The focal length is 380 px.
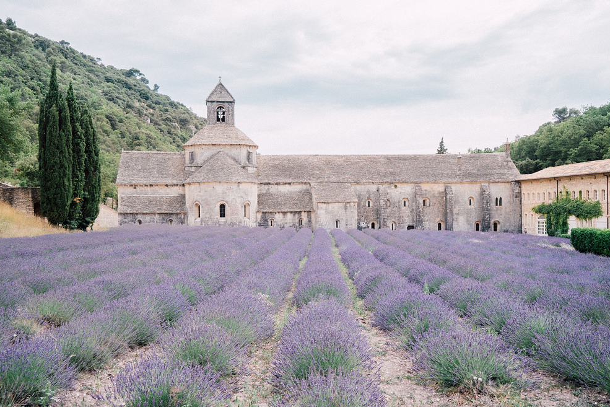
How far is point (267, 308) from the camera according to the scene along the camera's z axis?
19.5 feet

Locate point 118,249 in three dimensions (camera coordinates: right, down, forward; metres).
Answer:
(-5.75, 1.41, 11.71)

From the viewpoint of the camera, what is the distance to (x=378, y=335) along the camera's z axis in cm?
600

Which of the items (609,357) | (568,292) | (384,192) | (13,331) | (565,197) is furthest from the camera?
(384,192)

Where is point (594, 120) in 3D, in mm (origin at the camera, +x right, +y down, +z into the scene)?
(33871, -9721, 44917)

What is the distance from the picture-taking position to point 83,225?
20.5m

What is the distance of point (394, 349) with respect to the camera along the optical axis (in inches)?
208

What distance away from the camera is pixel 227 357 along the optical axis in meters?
3.96

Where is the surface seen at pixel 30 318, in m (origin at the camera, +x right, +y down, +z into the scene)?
(-3.58, 1.49, 4.94)

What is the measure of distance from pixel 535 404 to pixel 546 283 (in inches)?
181

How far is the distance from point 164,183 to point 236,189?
6903 mm

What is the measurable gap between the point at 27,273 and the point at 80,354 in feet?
13.6

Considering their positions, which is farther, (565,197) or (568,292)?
(565,197)

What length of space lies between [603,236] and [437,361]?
45.0ft

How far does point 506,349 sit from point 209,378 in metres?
3.37

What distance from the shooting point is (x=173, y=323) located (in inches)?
200

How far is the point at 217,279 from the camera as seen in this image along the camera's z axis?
8.09 meters

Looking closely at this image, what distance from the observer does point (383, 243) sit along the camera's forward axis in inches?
739

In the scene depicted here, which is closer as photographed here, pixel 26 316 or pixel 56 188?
pixel 26 316

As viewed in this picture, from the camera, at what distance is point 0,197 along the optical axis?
18413mm

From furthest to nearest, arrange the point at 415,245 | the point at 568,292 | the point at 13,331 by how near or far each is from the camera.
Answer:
1. the point at 415,245
2. the point at 568,292
3. the point at 13,331

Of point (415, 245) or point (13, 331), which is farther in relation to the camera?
point (415, 245)

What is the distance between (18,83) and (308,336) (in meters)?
69.0
